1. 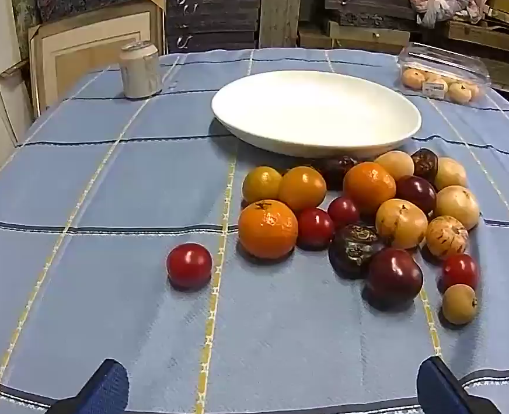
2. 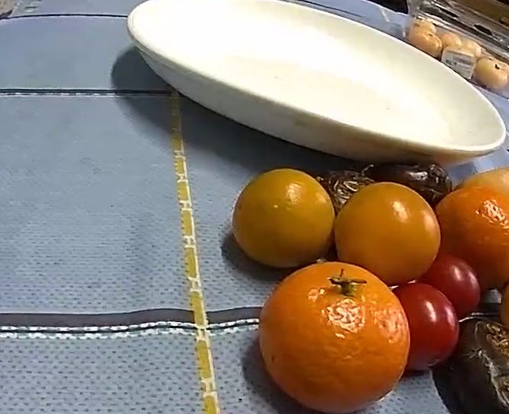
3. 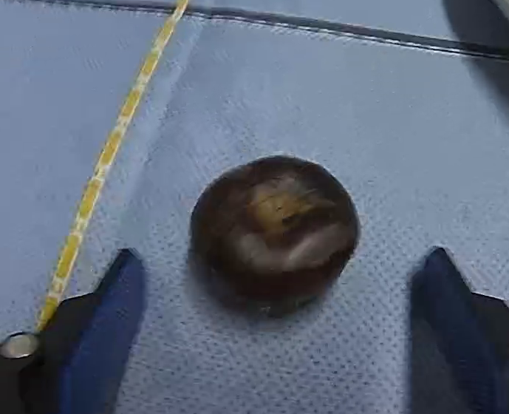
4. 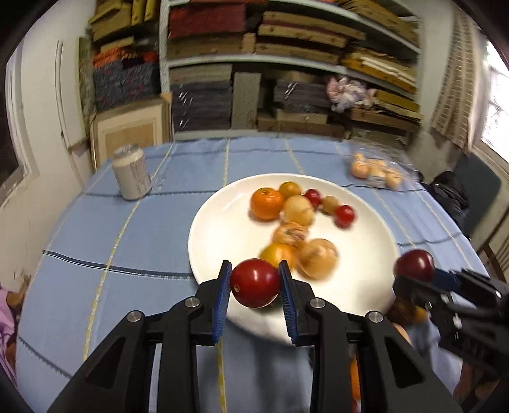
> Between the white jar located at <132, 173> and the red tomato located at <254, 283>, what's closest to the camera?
The red tomato
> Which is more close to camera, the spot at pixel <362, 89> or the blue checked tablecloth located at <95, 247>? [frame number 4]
The blue checked tablecloth located at <95, 247>
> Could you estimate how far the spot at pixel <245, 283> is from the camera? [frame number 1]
0.262 meters
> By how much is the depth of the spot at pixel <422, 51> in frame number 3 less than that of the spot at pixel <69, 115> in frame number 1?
0.355 meters
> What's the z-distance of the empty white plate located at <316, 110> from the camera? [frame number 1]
0.480 meters
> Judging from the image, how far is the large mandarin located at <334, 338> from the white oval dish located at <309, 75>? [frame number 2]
0.258 meters
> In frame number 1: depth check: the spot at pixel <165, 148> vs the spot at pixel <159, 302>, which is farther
The spot at pixel <165, 148>
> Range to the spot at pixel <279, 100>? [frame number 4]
1.083 meters
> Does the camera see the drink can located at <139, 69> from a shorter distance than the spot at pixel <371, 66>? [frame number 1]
Yes
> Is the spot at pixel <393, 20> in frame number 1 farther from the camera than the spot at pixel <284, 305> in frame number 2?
Yes
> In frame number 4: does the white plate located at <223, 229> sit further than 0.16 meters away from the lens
Yes
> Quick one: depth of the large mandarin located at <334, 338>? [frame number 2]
0.122 meters
